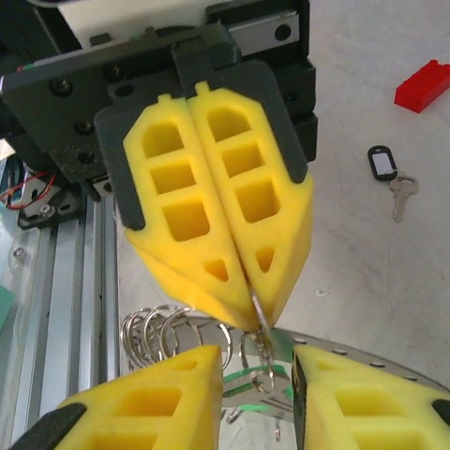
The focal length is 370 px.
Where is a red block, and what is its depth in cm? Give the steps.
Location: (417, 93)
Edges: (402, 105), (449, 65)
Size in the image = √((449 − 402)² + (105 − 65)²) = 62 px
True size ≈ 6.7 cm
Distance = focal length × true size / size in the image = 370 × 6.7 / 62 = 40.0 cm
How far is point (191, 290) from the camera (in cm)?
9.1
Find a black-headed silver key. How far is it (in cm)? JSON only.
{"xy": [404, 187], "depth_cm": 33.4}
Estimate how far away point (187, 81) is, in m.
0.106
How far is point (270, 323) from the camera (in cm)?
9.0
